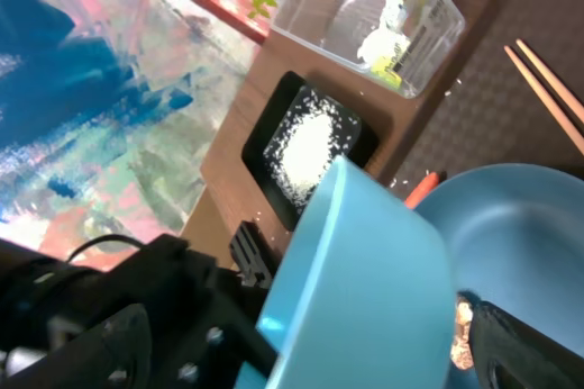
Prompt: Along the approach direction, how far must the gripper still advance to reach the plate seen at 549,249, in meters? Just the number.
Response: 0.182

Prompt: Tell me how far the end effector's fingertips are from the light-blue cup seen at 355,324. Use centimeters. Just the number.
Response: 1.1

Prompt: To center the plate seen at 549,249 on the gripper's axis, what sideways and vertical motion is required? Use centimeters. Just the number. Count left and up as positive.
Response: -19.2, -8.8

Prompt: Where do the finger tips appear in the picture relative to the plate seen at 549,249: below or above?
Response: below

